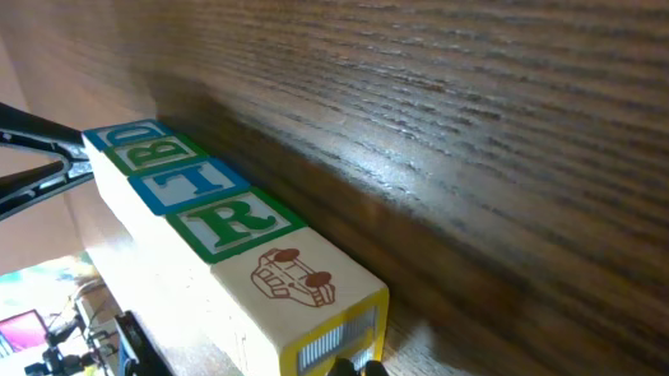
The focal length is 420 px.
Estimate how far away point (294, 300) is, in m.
0.09
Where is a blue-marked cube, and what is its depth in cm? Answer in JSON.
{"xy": [199, 180], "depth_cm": 13.0}
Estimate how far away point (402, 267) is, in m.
0.09
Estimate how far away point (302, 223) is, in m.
0.11
